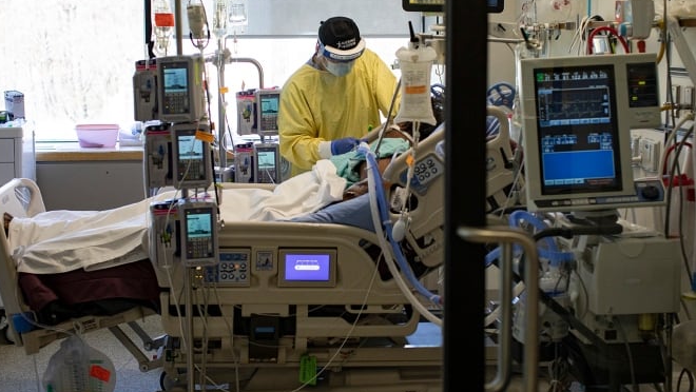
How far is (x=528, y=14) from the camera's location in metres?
4.49

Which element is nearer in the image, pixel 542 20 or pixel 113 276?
pixel 113 276

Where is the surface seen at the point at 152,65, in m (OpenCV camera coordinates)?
(-0.64, -0.42, 3.20)

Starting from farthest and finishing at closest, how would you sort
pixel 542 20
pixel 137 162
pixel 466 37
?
1. pixel 137 162
2. pixel 542 20
3. pixel 466 37

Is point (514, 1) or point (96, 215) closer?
point (96, 215)

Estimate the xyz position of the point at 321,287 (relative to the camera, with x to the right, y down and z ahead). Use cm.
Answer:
(-9, 31, 330)

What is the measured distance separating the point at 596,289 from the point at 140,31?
3.65 m

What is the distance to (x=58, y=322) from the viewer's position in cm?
334

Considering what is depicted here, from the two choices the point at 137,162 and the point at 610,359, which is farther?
the point at 137,162

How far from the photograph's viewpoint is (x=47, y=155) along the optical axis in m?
5.37

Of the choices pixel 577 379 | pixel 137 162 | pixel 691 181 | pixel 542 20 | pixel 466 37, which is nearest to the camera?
pixel 466 37

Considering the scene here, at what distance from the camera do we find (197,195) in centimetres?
335

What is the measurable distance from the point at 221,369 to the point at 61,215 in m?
0.87

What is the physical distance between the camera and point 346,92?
4.63 m

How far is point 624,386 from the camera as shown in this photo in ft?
8.31

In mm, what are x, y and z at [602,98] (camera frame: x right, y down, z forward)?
(749, -287, 2892)

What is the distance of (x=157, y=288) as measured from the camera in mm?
3368

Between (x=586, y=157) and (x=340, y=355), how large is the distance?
1124mm

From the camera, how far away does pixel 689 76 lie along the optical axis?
3289 millimetres

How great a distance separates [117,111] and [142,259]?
2.65m

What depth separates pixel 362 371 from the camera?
11.5ft

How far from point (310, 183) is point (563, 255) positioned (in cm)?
120

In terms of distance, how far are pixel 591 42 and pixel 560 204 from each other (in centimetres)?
104
